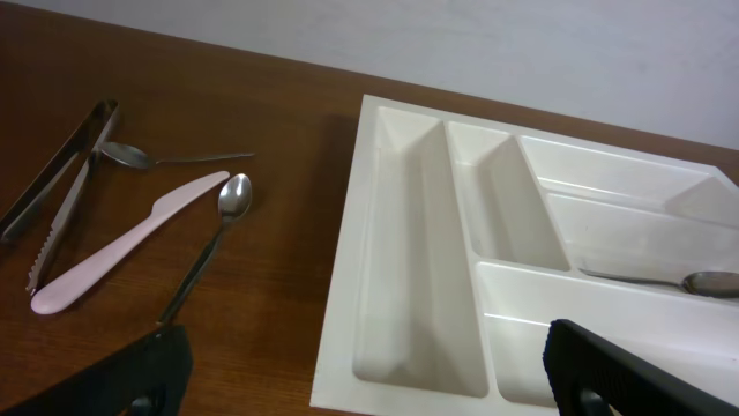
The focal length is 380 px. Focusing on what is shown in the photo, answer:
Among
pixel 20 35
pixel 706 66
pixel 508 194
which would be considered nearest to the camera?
pixel 508 194

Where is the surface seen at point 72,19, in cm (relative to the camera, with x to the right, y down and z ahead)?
(-43.3, -27.5, 53.8)

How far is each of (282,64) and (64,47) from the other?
270 mm

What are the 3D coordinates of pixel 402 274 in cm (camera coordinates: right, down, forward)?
(2.5, 5.3, 30.2)

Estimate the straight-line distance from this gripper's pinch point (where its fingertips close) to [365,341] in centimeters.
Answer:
16.5

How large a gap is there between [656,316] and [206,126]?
0.443 metres

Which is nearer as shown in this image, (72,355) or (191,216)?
(72,355)

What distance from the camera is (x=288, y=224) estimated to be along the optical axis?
31.8cm

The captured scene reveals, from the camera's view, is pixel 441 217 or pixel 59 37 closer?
pixel 441 217

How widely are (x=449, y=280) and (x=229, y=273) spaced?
0.160 m

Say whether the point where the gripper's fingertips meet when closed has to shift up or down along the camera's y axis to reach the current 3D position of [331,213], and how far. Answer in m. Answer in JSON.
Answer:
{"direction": "up", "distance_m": 0.030}

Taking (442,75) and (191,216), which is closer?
(191,216)

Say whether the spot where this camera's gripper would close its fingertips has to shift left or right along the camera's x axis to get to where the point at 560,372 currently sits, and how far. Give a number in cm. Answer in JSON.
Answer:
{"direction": "right", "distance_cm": 4.6}

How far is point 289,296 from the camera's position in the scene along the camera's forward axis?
0.266 m

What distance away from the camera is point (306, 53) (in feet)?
1.896

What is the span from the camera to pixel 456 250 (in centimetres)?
27.8

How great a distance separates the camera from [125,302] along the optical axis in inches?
9.42

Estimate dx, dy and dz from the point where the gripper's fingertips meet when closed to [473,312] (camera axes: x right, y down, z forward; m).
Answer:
(0.064, 0.029, 0.133)

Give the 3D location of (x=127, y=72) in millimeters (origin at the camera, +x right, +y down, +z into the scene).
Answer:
(-299, -168, 456)

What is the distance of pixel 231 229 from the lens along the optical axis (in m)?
0.302

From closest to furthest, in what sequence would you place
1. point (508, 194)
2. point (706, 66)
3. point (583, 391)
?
1. point (583, 391)
2. point (508, 194)
3. point (706, 66)

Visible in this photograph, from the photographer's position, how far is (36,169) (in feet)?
1.018

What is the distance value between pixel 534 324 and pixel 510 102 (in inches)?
17.13

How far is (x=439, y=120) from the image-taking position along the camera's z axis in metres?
0.407

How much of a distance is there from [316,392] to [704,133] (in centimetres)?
78.1

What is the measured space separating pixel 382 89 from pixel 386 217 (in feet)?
0.923

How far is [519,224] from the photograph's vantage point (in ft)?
1.135
